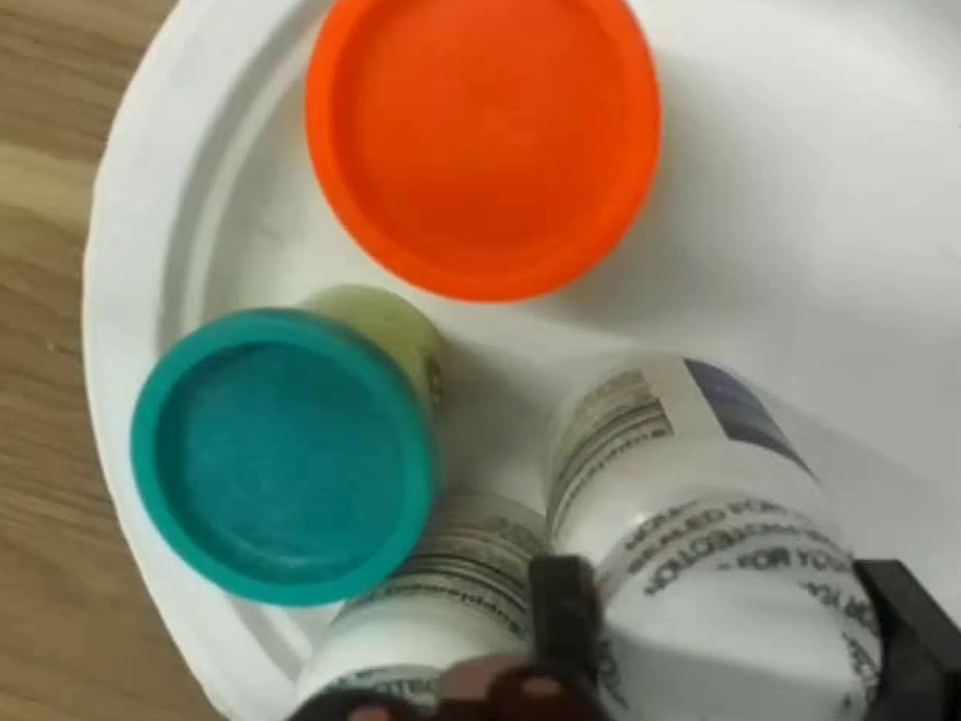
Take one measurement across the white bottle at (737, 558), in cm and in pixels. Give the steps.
Actual span ≈ 3.5 cm
Opposite edges: (606, 611), (833, 520)
Apparent span = √((833 - 606)² + (611 - 520)²) = 245 px
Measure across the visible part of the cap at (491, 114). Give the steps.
Actual span ≈ 4.9 cm
Opposite edges: (306, 114), (659, 114)
Apparent span = 659 - 306 = 353 px
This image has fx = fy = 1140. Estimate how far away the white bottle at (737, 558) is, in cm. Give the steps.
Distance from the camera = focal length × actual span / apparent span = 1140 × 3.5 / 245 = 16.3 cm
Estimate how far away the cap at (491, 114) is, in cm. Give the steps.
Distance from the camera = focal length × actual span / apparent span = 1140 × 4.9 / 353 = 15.8 cm
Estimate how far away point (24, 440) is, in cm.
25.5
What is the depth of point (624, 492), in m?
0.167
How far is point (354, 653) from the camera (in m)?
0.182
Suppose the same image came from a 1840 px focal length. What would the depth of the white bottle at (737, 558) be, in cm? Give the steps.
Distance from the camera = focal length × actual span / apparent span = 1840 × 3.5 / 245 = 26.3 cm
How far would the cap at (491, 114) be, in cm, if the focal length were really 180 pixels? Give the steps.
Distance from the camera = focal length × actual span / apparent span = 180 × 4.9 / 353 = 2.5 cm
